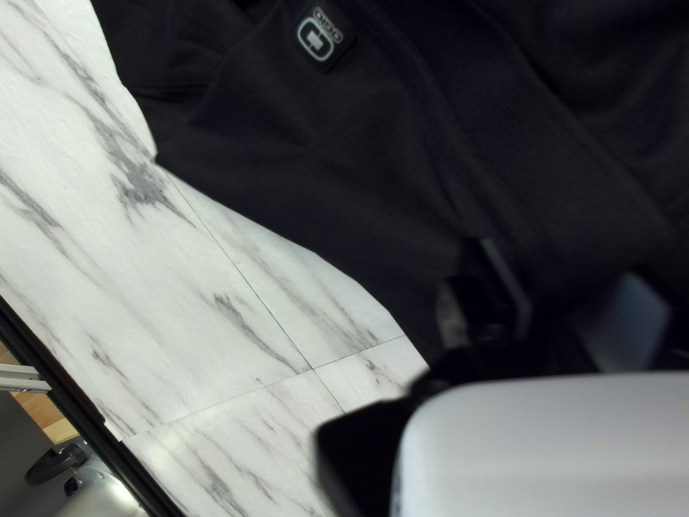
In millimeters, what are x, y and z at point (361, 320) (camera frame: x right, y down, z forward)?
(9, 33, 266)

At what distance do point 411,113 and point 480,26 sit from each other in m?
0.04

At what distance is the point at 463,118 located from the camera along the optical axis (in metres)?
0.18

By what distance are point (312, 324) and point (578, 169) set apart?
166mm

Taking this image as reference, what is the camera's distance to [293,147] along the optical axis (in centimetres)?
21.4

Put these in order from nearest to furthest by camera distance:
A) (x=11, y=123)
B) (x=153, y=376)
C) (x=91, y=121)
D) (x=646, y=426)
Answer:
(x=646, y=426), (x=91, y=121), (x=11, y=123), (x=153, y=376)

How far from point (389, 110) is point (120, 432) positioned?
41.5 centimetres

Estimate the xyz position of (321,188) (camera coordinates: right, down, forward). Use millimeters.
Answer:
(-10, -29, 211)

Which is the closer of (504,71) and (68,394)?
(504,71)

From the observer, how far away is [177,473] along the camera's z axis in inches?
17.73

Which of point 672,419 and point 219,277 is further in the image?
point 219,277

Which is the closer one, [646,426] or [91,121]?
[646,426]

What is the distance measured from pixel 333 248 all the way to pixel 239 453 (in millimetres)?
236

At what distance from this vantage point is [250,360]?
1.067ft

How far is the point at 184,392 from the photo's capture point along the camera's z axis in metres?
0.38

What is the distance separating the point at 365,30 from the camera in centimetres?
18.3

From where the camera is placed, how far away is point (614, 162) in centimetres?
16.0

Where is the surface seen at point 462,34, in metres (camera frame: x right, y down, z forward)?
(0.039, -0.074, 0.169)

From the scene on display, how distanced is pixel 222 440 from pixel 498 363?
1.067 ft

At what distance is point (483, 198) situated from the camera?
0.18m

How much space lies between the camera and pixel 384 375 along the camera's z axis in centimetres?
27.7

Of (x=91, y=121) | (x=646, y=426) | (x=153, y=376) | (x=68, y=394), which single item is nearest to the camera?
(x=646, y=426)

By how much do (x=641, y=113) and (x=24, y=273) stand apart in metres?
0.43
